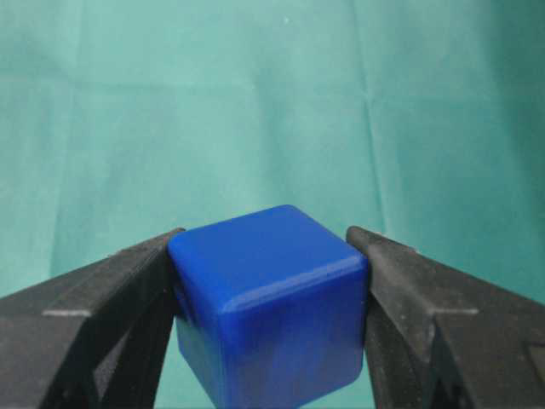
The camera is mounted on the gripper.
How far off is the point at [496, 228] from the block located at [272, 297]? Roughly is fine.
38 centimeters
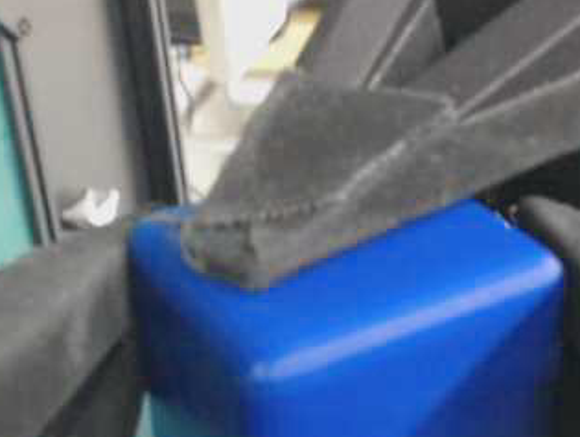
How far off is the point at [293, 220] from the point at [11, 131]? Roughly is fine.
51 centimeters
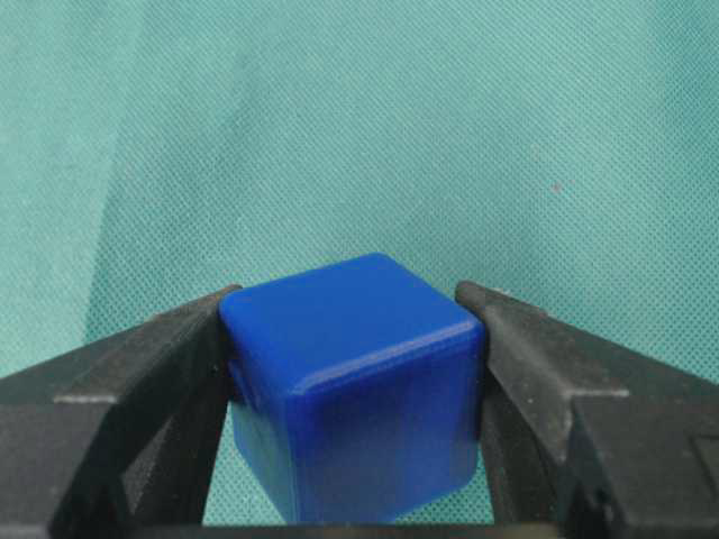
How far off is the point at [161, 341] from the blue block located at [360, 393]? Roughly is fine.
4 centimeters
